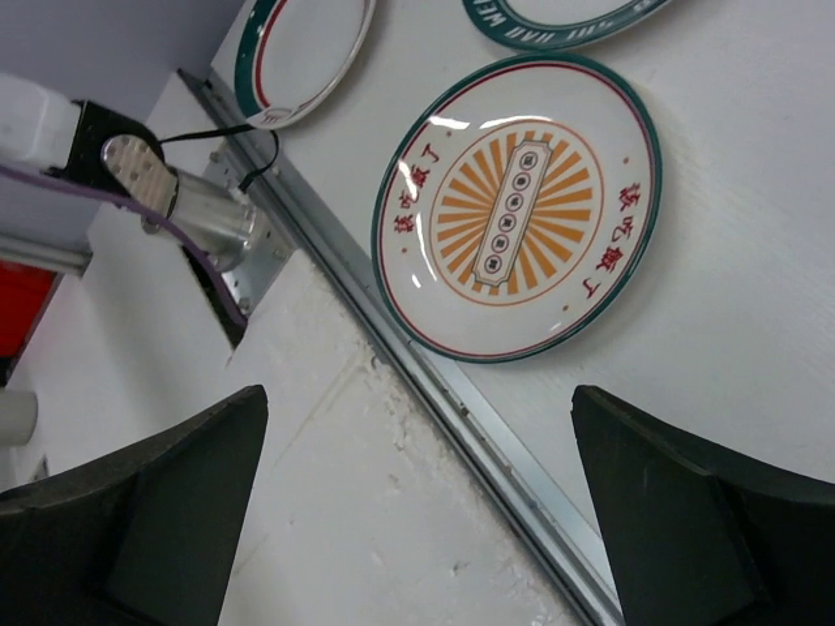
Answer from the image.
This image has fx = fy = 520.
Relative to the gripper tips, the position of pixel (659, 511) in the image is lower.
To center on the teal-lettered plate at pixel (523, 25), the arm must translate right.
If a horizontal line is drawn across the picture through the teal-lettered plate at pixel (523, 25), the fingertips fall below it.
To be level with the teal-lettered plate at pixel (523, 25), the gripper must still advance 29.4 centimeters.
